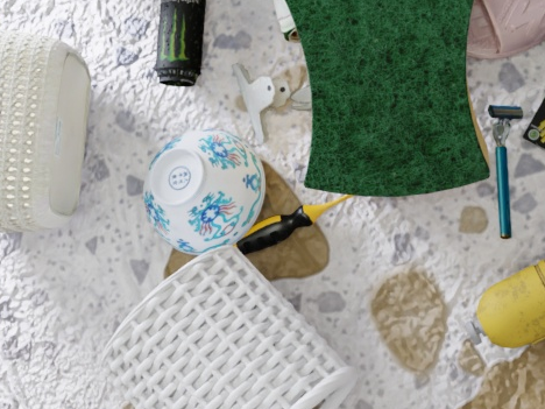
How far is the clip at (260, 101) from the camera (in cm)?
122.0
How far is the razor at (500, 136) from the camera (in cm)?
115.4
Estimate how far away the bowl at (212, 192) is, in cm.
117.8
